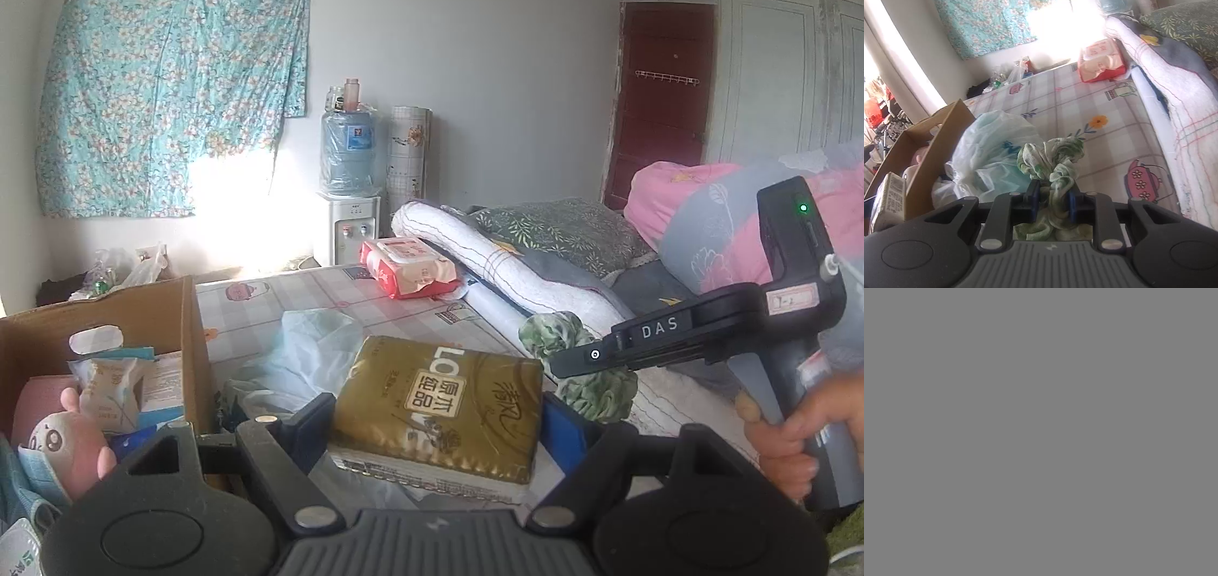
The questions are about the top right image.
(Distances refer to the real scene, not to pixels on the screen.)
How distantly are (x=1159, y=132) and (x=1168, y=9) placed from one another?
0.361 metres

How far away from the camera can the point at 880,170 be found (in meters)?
0.448

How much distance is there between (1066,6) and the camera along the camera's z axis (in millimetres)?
1508

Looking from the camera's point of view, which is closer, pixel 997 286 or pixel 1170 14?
pixel 997 286

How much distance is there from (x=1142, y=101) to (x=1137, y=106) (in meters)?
0.023

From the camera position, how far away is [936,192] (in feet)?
0.959

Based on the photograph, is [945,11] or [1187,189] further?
[945,11]

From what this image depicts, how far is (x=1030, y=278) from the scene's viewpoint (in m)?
0.044

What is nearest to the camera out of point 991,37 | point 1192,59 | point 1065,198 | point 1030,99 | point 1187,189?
point 1065,198

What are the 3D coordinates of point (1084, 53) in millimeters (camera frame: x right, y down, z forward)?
(111, -232, 489)

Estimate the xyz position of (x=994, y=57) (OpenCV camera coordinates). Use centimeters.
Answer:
(-48.0, -88.1, 195.4)

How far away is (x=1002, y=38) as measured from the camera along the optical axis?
179.3 cm

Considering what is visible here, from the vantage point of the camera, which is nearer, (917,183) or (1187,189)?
(1187,189)

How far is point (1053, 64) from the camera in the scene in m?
1.936

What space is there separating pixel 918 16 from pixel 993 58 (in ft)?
3.045

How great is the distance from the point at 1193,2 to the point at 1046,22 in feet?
4.944

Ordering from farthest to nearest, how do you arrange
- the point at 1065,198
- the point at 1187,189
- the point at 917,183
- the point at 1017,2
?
the point at 1017,2 → the point at 917,183 → the point at 1187,189 → the point at 1065,198

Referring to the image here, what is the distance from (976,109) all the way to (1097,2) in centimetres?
135.0

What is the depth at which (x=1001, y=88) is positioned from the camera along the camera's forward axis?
725 millimetres

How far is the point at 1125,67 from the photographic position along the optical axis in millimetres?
418

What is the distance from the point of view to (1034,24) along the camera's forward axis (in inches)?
65.83

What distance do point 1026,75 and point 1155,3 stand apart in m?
1.354

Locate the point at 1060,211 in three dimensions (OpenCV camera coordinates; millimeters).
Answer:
(10, 37, 110)
